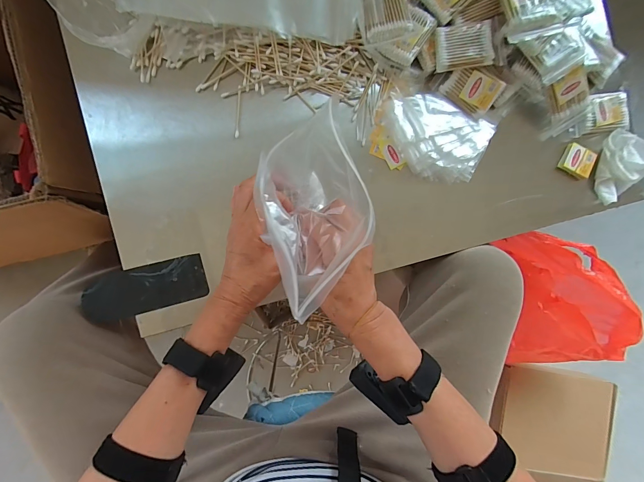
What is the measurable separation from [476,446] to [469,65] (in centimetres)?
45.2

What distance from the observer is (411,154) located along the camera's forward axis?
1.449ft

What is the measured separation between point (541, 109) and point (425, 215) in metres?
0.247

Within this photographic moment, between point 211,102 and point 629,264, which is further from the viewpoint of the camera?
point 629,264

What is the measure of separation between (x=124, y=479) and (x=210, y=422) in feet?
0.641

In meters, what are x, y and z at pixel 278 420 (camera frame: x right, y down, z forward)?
(-0.064, 0.262, 0.464)

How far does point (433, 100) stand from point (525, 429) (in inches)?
39.65

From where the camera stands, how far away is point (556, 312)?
67.6 cm

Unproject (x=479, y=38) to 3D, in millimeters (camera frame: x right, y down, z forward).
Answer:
(211, -273, 427)

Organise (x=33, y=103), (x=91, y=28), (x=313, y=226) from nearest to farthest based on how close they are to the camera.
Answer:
(x=313, y=226) < (x=91, y=28) < (x=33, y=103)

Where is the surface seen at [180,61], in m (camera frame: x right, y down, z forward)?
(-0.193, -0.247, 0.436)

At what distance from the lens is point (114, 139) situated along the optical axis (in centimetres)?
42.9

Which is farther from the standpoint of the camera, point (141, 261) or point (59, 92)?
point (59, 92)

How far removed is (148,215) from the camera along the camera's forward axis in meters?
0.433

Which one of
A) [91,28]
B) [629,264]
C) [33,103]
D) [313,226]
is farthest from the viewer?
[629,264]

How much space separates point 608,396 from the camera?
874 mm

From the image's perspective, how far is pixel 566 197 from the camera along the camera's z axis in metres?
0.485

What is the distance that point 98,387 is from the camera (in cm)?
41.5

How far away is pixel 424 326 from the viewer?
42.8cm

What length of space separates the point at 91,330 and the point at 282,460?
303 mm

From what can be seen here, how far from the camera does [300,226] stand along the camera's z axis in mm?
318

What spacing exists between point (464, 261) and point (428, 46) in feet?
0.999

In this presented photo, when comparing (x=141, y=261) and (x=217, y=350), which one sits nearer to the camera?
(x=217, y=350)
